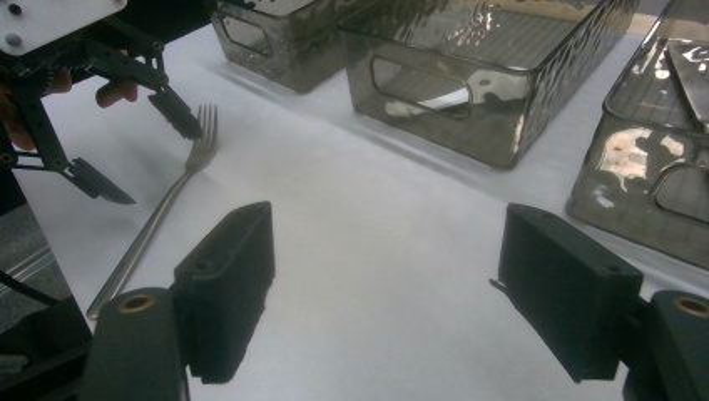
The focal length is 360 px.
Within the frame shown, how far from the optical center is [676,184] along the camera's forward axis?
168 millimetres

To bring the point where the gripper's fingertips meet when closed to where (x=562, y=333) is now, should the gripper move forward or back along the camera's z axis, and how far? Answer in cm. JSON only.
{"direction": "back", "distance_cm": 3.5}

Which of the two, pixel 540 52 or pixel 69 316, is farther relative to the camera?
pixel 540 52

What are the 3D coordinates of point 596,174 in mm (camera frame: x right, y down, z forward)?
(129, -14, 193)

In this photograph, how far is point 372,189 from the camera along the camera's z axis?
10.27 inches

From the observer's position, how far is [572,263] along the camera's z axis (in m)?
0.074

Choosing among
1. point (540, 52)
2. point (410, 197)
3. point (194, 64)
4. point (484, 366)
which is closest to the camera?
point (484, 366)

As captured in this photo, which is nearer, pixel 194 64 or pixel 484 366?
pixel 484 366

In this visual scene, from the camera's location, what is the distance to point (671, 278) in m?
0.188

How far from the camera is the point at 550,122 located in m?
0.282

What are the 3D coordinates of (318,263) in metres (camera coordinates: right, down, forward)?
(-0.022, 0.039, 0.225)

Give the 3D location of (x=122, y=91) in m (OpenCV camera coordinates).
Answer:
(-0.161, -0.076, 0.252)

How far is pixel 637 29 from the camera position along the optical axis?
35.7 cm

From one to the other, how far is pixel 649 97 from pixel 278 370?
0.337 m

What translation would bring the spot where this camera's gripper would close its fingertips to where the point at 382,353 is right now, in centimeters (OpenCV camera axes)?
(0.5, 7.1, 7.1)

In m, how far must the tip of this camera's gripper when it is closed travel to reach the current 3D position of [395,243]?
0.118

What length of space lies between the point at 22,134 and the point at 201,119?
0.149m

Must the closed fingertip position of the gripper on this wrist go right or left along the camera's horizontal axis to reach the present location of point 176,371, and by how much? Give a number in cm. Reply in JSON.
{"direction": "left", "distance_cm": 3.3}

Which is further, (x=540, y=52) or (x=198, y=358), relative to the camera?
(x=540, y=52)

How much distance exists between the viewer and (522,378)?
6.58 inches

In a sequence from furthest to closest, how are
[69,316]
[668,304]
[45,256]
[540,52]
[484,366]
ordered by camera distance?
[45,256] → [540,52] → [69,316] → [484,366] → [668,304]

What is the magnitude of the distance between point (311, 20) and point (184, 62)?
0.209 m

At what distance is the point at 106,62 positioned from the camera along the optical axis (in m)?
0.232

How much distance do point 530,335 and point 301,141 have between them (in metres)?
0.220

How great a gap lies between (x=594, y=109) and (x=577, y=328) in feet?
0.908

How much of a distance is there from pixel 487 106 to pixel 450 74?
31 millimetres

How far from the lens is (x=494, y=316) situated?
188 mm
